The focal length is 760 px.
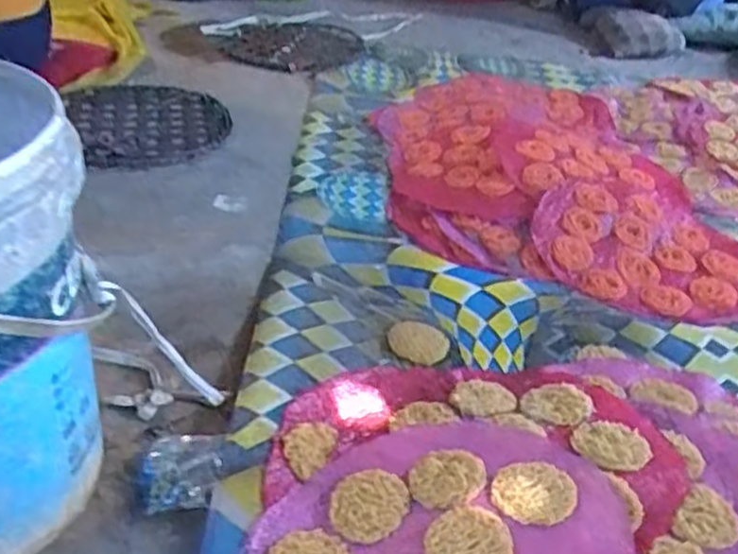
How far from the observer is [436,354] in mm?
936

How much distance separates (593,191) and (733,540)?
2.146 feet

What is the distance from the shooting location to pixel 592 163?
130.7cm

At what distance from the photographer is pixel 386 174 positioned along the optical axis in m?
1.316

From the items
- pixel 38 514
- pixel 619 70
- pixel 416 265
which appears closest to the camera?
pixel 38 514

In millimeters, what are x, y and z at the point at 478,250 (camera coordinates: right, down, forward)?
(165, -40, 1127)

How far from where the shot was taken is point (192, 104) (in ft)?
4.777

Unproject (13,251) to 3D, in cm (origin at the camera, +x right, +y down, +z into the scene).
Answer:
(-23.8, -1.7, 51.9)

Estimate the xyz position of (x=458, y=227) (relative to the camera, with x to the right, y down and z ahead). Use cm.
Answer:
(13.9, -7.7, 116.1)

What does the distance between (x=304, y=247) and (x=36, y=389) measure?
53.9 centimetres

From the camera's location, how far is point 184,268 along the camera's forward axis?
107.5 centimetres

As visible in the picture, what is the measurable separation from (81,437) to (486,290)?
56.2 cm

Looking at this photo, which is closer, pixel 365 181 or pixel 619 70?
pixel 365 181

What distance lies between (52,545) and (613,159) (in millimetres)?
1091

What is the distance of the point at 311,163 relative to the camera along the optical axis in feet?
4.414

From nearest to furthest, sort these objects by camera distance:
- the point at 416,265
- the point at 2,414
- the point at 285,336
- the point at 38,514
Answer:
the point at 2,414, the point at 38,514, the point at 285,336, the point at 416,265

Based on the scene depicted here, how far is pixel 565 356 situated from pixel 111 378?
549 millimetres

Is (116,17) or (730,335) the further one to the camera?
(116,17)

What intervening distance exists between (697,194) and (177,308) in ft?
3.030

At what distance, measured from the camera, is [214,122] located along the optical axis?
4.697 ft

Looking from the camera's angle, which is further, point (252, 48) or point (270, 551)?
point (252, 48)

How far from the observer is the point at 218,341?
0.945 meters

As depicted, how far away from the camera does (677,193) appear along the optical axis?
4.276ft
